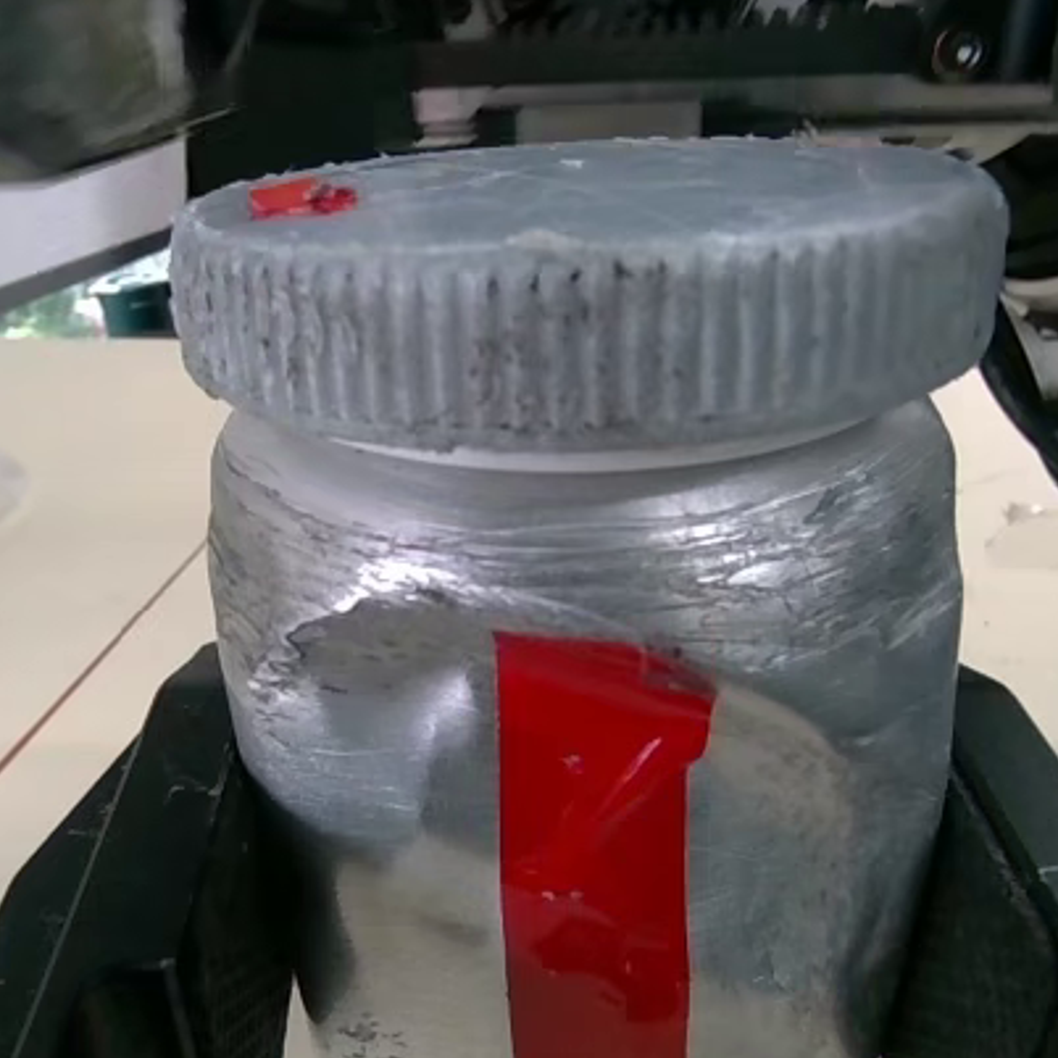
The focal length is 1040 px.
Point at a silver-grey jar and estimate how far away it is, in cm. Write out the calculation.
Position in the image: (409, 806)
Opposite edges: (222, 669), (956, 669)
Size in pixels = 956 - 222 = 734 px
Actual size ≈ 4.7 cm
Depth = focal length · actual size / size in pixels = 1040 · 4.7 / 734 = 6.7 cm
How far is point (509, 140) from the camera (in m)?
0.10
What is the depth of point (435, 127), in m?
0.10
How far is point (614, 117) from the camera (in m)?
0.10
